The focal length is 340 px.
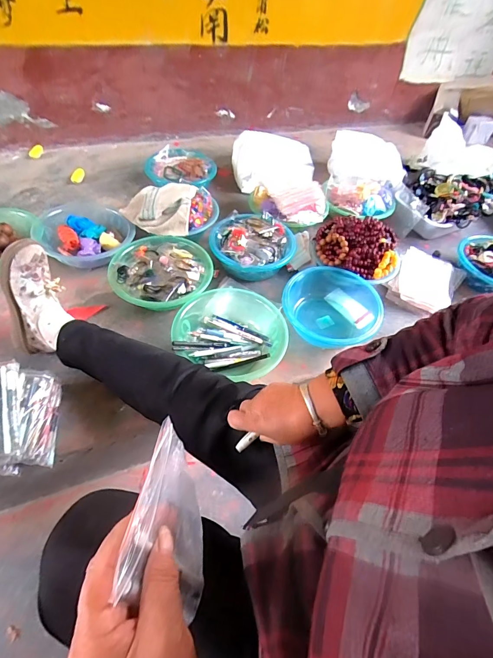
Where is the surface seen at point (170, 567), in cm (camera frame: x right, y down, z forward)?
(-4.9, 15.4, 22.0)

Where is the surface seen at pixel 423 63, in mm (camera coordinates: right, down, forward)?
(796, -1194, 1539)

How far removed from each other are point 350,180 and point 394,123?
1.04 metres

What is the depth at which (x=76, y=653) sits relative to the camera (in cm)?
18.3

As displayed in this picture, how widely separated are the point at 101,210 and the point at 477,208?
1.14m

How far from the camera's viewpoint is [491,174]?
1.25 m

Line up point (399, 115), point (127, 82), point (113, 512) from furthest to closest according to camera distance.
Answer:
point (399, 115) > point (127, 82) > point (113, 512)

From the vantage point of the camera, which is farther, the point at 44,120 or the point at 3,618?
the point at 44,120

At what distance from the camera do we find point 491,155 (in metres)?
1.25

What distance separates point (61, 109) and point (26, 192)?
376 mm

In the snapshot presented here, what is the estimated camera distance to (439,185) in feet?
3.54

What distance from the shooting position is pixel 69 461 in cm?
62.6

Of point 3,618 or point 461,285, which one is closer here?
point 3,618

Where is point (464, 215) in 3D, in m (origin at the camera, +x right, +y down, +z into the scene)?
(0.667, -0.348, 1.046)

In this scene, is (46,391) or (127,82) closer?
(46,391)

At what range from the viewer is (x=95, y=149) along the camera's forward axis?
1299 mm

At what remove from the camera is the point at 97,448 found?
2.082 feet

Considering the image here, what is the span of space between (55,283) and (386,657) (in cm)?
71.3

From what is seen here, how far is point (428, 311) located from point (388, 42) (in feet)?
4.16

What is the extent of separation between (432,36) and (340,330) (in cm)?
147.5

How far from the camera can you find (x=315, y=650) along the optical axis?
19.2 centimetres

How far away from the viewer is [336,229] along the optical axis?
883 millimetres

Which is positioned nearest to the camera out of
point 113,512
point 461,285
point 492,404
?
point 492,404
